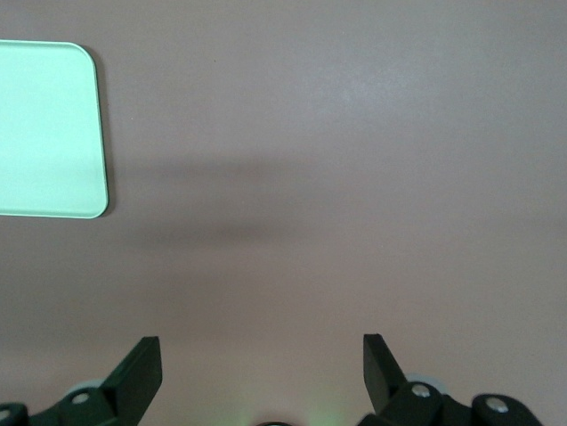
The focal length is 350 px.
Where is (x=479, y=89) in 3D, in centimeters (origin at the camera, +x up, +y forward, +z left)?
(18.0, 49.7, -28.5)

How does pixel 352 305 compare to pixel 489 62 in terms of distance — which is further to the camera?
pixel 352 305

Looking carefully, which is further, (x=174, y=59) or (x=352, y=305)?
(x=352, y=305)

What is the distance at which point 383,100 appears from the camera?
508 mm

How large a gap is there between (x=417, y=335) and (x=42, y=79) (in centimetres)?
74.5

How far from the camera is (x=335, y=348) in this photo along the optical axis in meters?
0.625

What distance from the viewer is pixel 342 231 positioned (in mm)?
565

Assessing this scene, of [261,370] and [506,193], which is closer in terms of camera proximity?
[506,193]

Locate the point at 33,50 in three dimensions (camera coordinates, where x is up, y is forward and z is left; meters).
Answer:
(0.243, 0.513, 0.374)

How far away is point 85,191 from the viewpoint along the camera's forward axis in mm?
568

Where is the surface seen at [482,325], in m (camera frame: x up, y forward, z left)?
(-0.198, 0.598, -0.351)

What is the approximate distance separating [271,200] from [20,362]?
59.7cm

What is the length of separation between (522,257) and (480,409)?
579 millimetres

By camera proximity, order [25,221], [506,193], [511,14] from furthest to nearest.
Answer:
[25,221] → [506,193] → [511,14]

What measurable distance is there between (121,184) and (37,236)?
0.187 m

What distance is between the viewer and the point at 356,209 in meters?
0.554

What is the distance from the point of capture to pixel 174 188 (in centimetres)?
56.0

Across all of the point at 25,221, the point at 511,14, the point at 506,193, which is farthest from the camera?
the point at 25,221

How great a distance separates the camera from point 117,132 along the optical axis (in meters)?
0.541

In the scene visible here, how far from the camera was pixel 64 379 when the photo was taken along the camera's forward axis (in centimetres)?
67.7

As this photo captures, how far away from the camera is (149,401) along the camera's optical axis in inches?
5.27

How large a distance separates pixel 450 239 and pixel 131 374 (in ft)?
1.796

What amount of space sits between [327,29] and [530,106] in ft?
1.041
